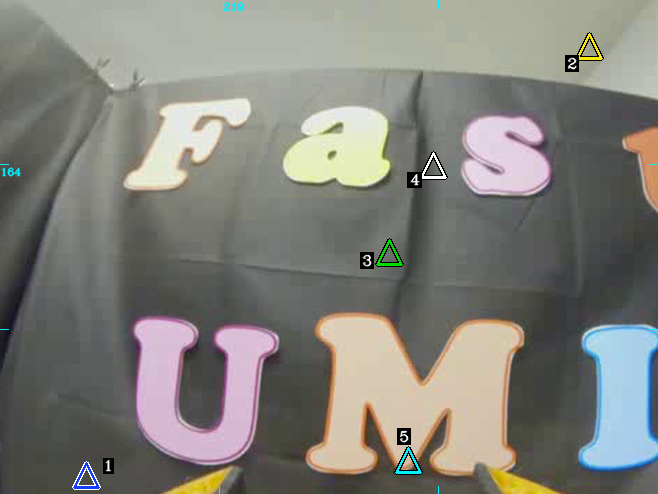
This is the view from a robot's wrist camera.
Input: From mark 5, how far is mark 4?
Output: 58.7cm
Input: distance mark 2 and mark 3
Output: 216.6cm
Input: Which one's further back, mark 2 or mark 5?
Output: Mark 2
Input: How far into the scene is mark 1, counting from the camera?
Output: 65.6cm
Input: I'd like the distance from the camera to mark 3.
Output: 74.1cm
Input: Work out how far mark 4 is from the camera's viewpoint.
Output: 81.8cm
